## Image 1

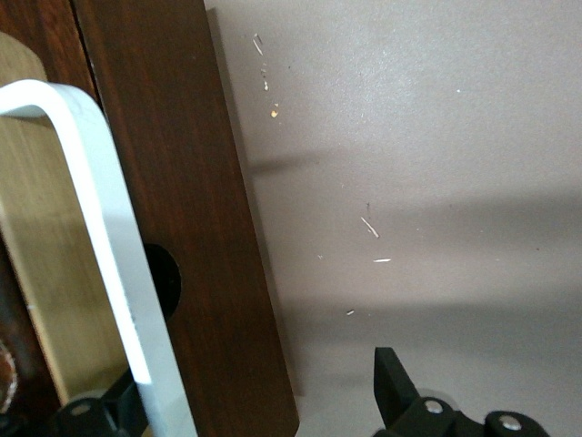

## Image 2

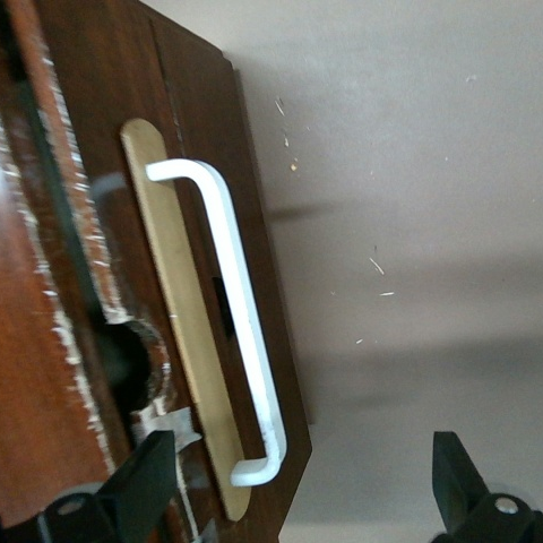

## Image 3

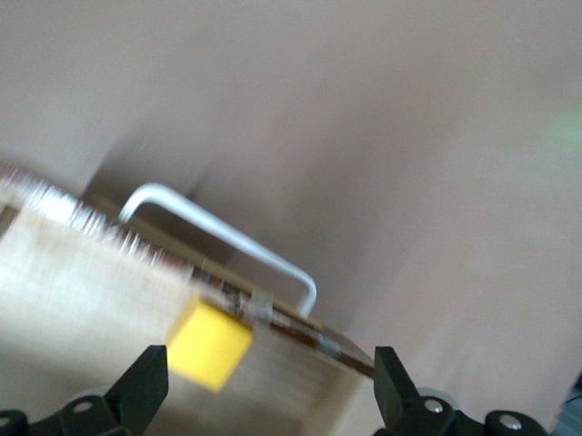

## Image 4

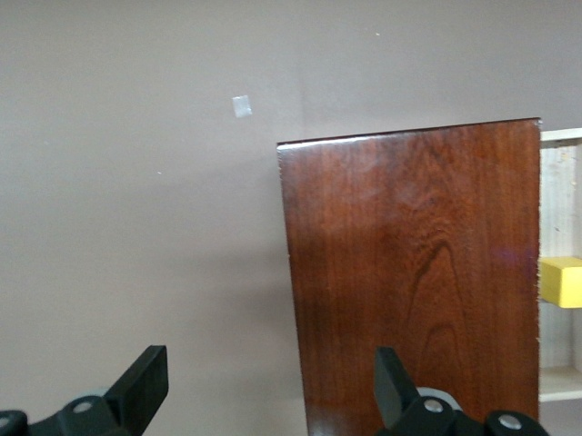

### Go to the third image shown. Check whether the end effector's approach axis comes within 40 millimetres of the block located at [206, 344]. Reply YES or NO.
NO

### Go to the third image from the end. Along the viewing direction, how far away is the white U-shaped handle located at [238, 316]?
roughly 208 millimetres

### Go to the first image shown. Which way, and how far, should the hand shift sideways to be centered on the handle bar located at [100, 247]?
50 millimetres left

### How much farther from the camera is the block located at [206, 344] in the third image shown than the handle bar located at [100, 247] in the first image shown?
160 millimetres

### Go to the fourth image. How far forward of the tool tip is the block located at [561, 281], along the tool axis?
roughly 256 millimetres

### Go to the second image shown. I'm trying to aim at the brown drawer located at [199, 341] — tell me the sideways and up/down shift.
52 millimetres left and 28 millimetres up

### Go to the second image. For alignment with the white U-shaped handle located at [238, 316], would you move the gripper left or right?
left

